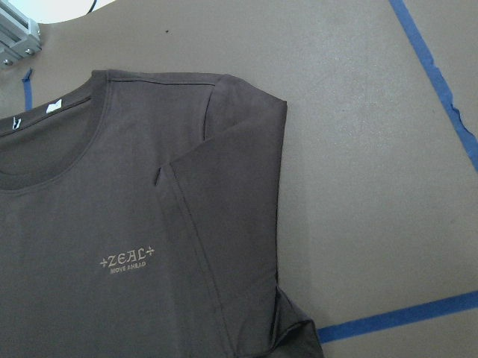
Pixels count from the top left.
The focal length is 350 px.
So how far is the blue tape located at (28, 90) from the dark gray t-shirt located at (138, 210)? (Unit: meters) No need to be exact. 0.23
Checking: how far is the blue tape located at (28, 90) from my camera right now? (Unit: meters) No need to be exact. 0.41
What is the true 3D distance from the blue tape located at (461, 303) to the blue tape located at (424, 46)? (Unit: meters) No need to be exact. 0.20
